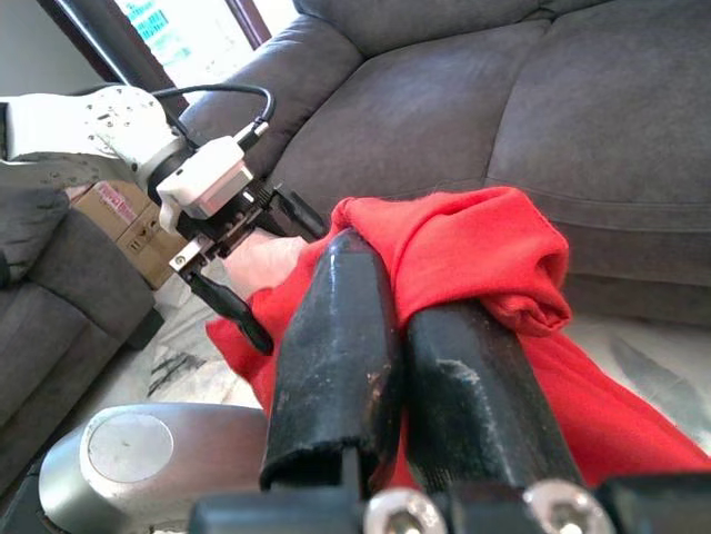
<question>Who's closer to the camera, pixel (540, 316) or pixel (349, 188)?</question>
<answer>pixel (540, 316)</answer>
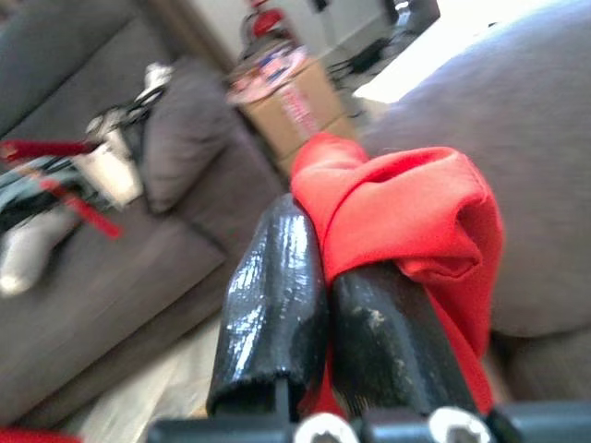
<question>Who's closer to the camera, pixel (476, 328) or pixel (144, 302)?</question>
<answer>pixel (476, 328)</answer>
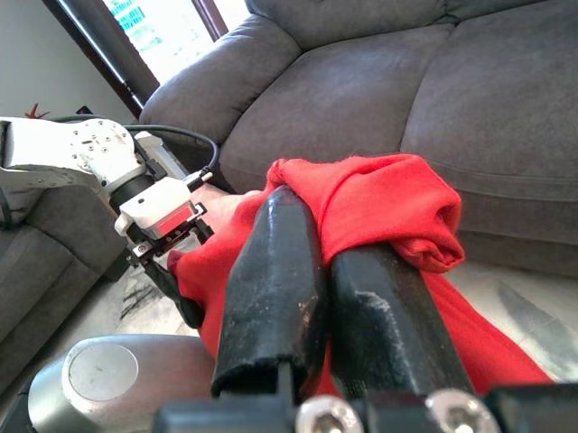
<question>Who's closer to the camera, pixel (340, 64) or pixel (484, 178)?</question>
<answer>pixel (484, 178)</answer>
